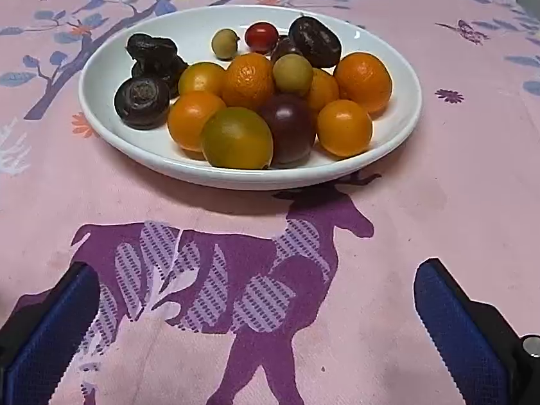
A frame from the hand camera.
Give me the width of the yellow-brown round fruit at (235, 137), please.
4 cm
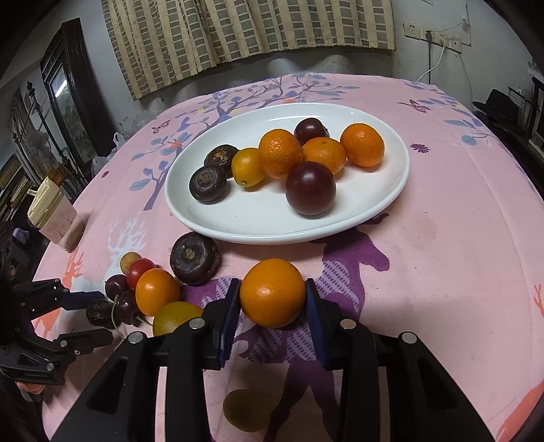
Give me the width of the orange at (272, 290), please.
4 cm
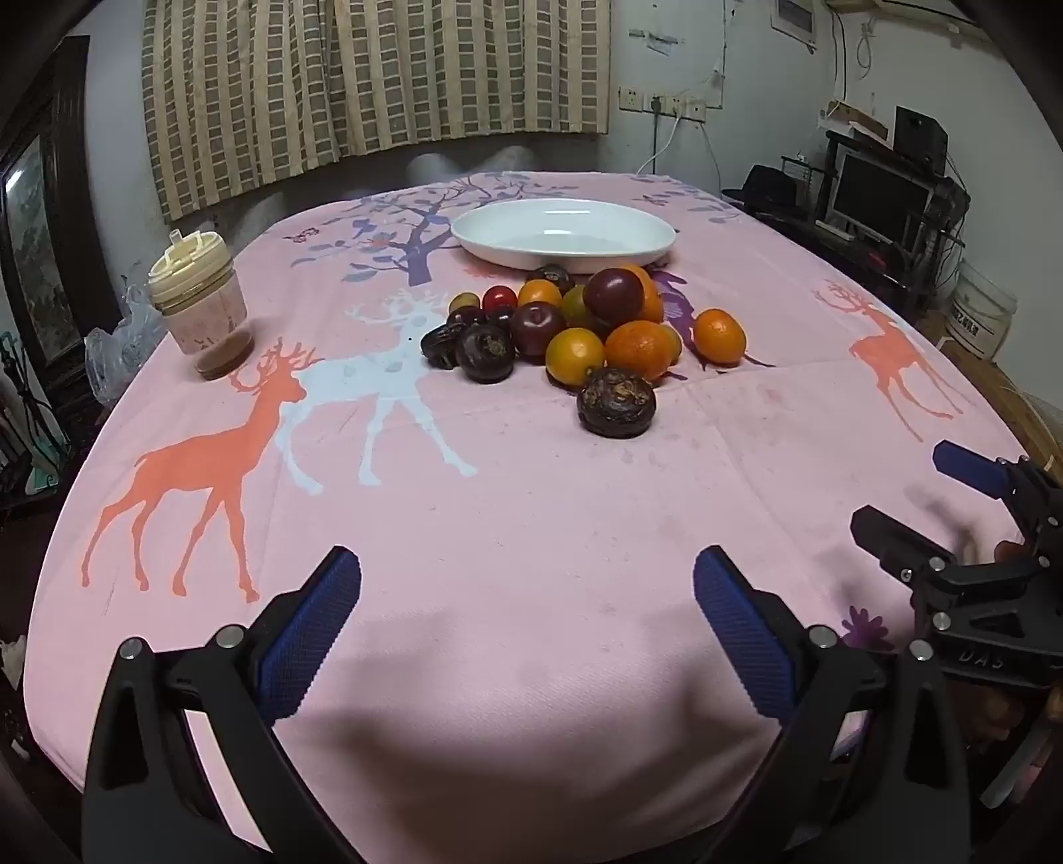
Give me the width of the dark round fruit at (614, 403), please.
4 cm
